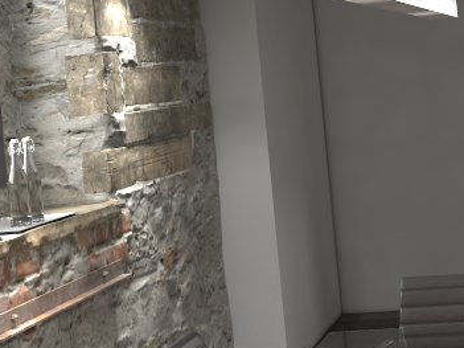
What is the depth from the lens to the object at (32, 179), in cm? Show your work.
Edges: (28, 136), (35, 221)
Actual span across the line of sight ≈ 30.1 cm
Span in the image = √((35 - 28)² + (221 - 136)²) = 85 px
Focal length ≈ 1170 px
Distance from the camera = focal length · actual span / span in the image = 1170 · 30.1 / 85 = 414.3 cm
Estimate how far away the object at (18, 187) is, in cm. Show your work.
Edges: (15, 138), (22, 225)
Actual span across the line of sight ≈ 30.4 cm
Span in the image = √((22 - 15)² + (225 - 138)²) = 87 px
Distance from the camera = focal length · actual span / span in the image = 1170 · 30.4 / 87 = 408.8 cm
